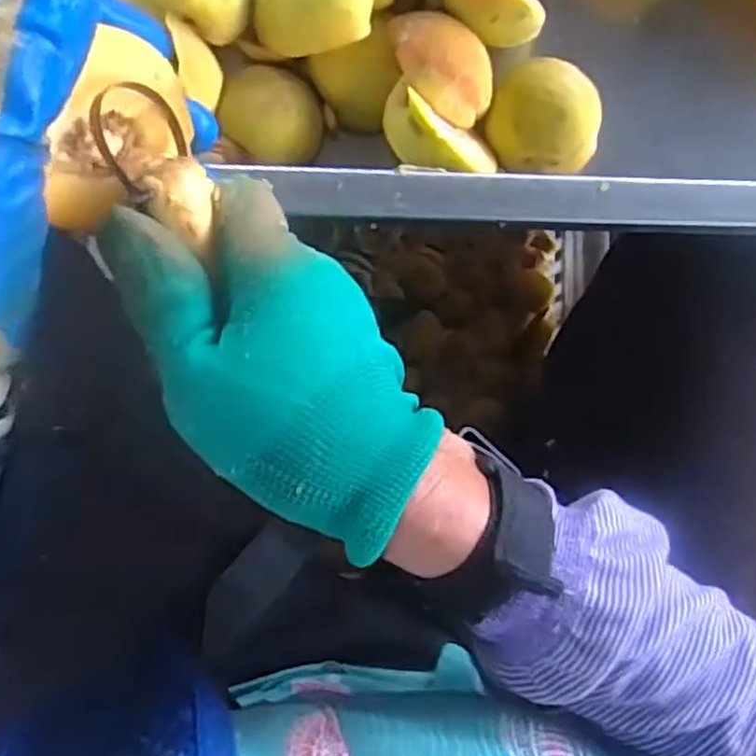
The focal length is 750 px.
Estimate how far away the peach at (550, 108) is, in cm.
37.9
